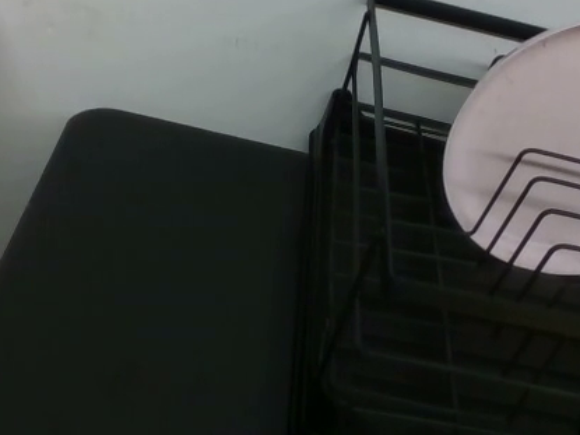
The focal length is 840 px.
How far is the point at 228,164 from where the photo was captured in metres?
0.691

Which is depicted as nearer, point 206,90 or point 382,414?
point 382,414

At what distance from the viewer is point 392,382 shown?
514 millimetres

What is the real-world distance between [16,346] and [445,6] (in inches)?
16.41

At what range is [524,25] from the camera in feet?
2.249

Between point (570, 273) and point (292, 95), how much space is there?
0.284m

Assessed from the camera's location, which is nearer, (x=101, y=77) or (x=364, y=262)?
(x=364, y=262)

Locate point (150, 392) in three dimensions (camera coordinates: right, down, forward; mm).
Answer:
(-80, 101, 494)

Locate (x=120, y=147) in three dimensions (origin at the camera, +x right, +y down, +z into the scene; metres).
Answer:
(-0.134, -0.056, 0.676)

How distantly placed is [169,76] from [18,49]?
0.431 ft

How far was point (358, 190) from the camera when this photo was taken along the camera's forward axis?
61.9 centimetres

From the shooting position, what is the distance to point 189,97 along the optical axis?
29.87 inches

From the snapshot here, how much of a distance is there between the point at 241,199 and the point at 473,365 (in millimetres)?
221

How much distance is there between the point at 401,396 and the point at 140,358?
0.158 m

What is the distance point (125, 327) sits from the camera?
52.9cm

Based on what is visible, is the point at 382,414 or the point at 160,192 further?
the point at 160,192

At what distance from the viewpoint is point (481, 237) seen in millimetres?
616

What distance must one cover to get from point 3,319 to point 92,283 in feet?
0.199

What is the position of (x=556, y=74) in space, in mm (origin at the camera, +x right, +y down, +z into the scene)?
(177, -95, 554)

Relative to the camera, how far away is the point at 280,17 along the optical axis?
2.305 feet

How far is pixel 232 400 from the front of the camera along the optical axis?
502 millimetres
